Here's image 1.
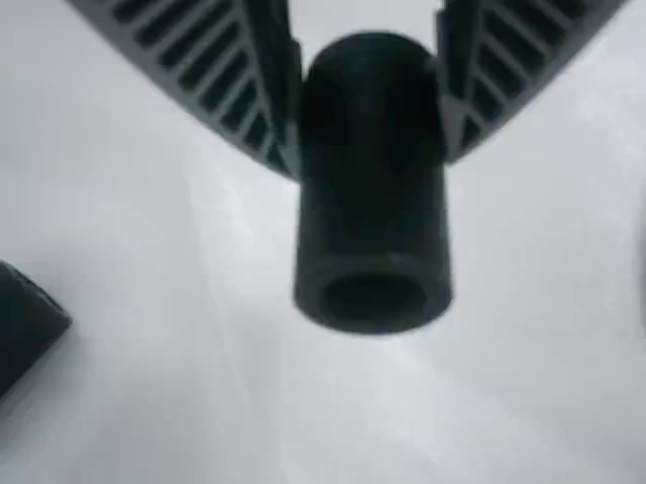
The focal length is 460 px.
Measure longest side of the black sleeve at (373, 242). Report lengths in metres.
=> Approx. 0.080 m
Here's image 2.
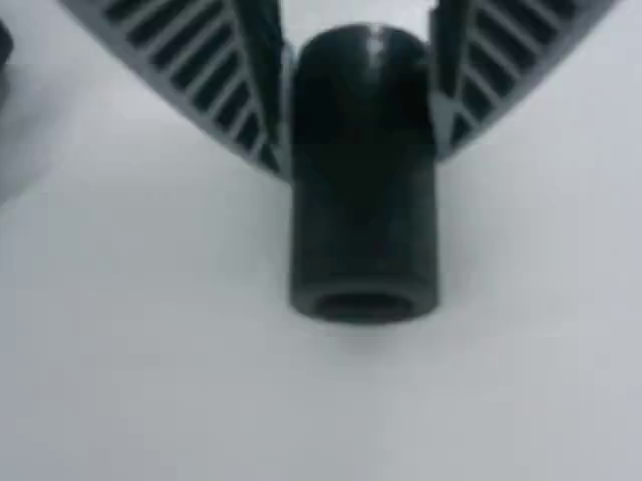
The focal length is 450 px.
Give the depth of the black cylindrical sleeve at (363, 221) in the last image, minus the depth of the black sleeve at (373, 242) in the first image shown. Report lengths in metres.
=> -0.021 m
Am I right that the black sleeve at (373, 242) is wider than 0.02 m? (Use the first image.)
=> Yes
